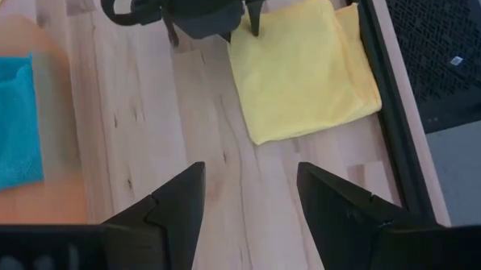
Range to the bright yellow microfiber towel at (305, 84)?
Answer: approximately 29.7 centimetres
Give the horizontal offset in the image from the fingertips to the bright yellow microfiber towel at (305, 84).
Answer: 7.8 centimetres to the right
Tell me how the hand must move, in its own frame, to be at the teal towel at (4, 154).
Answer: 27.5 centimetres to the left / 8.4 centimetres down / 17.9 centimetres forward
